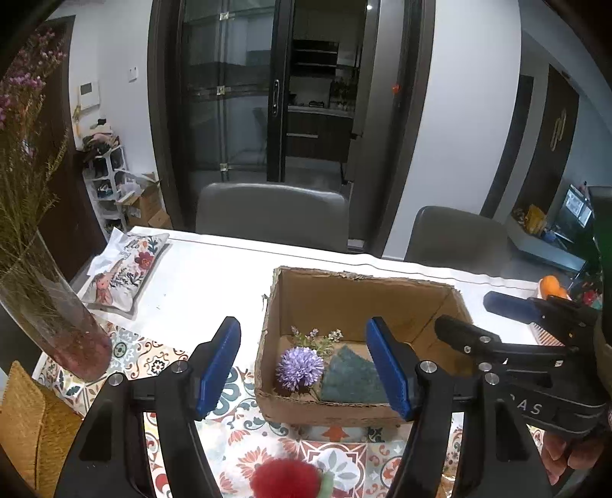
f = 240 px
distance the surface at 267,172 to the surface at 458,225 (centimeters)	112.8
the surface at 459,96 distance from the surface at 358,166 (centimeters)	79.3
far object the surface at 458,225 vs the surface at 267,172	surface at 267,172
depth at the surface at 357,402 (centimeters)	24.8
